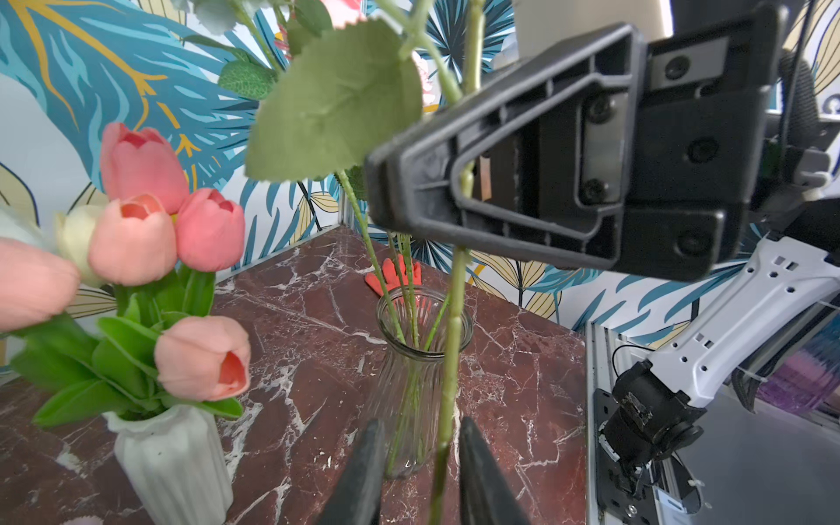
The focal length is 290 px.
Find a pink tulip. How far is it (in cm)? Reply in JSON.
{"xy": [202, 351], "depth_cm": 12.0}
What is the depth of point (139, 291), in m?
0.155
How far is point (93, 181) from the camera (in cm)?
41.4
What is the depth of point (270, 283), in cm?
62.0
